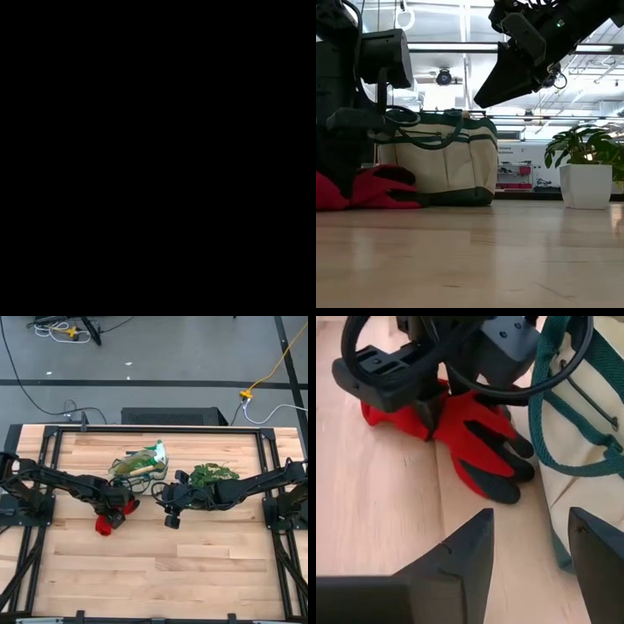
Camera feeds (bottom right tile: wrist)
Straight-line distance, gripper fingertips to the bag strap at pixel (x=543, y=369)? Use centimetres.
approx. 12.5 cm
